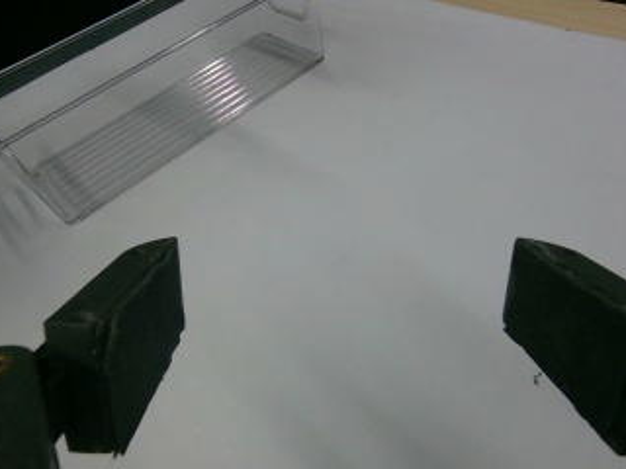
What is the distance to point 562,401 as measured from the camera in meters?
0.17

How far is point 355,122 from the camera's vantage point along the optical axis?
31.0 centimetres

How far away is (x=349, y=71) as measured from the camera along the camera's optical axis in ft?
1.16

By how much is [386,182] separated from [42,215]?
246 mm

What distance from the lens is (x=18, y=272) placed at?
0.892 feet

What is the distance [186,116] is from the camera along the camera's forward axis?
351 mm

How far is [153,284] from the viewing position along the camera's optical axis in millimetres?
79

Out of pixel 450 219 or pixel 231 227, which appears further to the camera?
pixel 231 227

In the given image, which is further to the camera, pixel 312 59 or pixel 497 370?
pixel 312 59

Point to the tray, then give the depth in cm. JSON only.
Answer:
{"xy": [147, 108], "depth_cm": 36.8}

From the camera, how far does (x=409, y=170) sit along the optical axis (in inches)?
10.63

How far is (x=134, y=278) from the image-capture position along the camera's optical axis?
7.6cm

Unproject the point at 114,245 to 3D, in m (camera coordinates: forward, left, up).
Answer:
(0.273, 0.129, -0.007)

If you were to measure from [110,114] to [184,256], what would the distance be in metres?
0.20

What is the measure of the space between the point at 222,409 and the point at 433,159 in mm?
192

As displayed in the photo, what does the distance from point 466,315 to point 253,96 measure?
0.25m

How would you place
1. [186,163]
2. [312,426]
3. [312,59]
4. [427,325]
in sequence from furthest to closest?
[312,59], [186,163], [427,325], [312,426]

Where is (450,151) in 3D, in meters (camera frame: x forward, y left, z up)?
(0.274, -0.089, 0.054)
